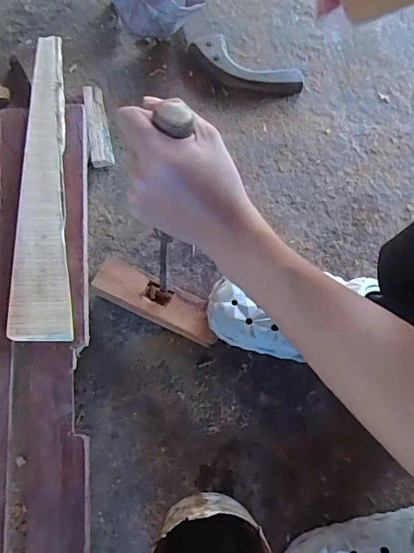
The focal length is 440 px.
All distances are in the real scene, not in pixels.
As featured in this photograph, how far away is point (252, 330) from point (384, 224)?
0.860ft

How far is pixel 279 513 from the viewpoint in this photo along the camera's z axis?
48.8cm

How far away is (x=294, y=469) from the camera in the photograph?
506 mm

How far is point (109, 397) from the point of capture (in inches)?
20.34

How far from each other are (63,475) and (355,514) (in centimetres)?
32.2

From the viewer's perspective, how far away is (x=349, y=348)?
286mm

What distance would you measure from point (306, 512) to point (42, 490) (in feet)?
0.938

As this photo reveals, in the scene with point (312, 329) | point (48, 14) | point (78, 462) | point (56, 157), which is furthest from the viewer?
point (48, 14)

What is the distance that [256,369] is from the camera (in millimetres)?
533

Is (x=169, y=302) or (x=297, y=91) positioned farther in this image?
(x=297, y=91)

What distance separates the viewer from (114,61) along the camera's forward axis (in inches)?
25.94

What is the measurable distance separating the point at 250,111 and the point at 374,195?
0.707 ft

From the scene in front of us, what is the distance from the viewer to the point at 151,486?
49.3 cm

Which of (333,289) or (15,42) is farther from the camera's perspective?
(15,42)

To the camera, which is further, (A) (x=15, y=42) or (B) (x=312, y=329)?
(A) (x=15, y=42)

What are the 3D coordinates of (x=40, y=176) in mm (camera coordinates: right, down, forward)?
(-179, -107, 470)

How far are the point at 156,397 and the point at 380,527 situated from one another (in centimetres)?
27.1

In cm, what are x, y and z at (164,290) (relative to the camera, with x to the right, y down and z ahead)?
(-5.0, 1.7, 51.5)

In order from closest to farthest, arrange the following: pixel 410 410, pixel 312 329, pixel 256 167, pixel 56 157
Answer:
pixel 410 410, pixel 312 329, pixel 56 157, pixel 256 167

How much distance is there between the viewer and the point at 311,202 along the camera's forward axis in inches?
23.58

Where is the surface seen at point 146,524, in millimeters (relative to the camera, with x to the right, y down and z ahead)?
(-67, 275, 482)

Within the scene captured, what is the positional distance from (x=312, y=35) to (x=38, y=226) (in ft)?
1.706

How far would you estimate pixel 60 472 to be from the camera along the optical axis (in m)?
0.407
